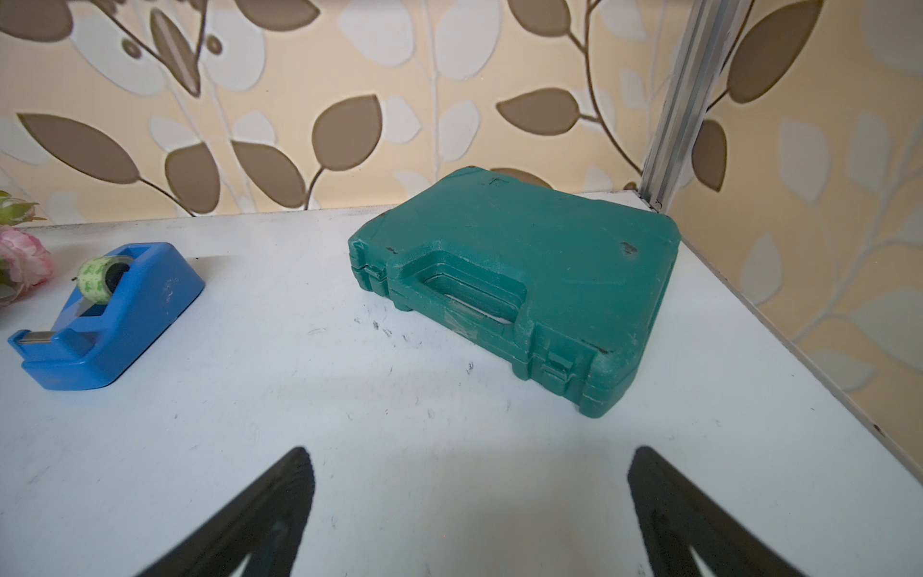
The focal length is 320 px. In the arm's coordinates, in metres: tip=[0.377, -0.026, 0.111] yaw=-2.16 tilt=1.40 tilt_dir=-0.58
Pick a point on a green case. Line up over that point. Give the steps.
Green case: at (540, 269)
Going straight down, the gripper lands: below the image
Gap right in the image: about 0.049 m
Gap up in the image: about 0.150 m
Image right, in the arm's axes = (cos(yaw), sin(yaw)) = (cos(-2.16), sin(-2.16)) = (-0.556, -0.831)
Image up, in the arm's axes = (-sin(yaw), cos(yaw)) = (0.831, -0.556)
Move = gap right * image right + gap up * image up = 0.049 * (-0.556, -0.831) + 0.150 * (0.831, -0.556) = (0.097, -0.124) m
Target = tip + move = (0.377, -0.026) + (0.097, -0.124) = (0.474, -0.150) m
Length of the move = sqrt(0.097^2 + (-0.124)^2) = 0.157 m
Lined up before the move (within 0.02 m)? 0.157 >= 0.02, so no
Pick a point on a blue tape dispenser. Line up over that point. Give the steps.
Blue tape dispenser: at (110, 323)
Going straight down, the gripper lands: below the image
Gap right in the image: about -0.278 m
Gap up in the image: about 0.129 m
Image right, in the arm's axes = (cos(yaw), sin(yaw)) = (cos(-2.16), sin(-2.16)) = (-0.556, -0.831)
Image up, in the arm's axes = (-sin(yaw), cos(yaw)) = (0.831, -0.556)
Move = gap right * image right + gap up * image up = -0.278 * (-0.556, -0.831) + 0.129 * (0.831, -0.556) = (0.262, 0.159) m
Target = tip + move = (0.377, -0.026) + (0.262, 0.159) = (0.639, 0.133) m
Length of the move = sqrt(0.262^2 + 0.159^2) = 0.306 m
Lined up before the move (within 0.02 m)? 0.306 >= 0.02, so no
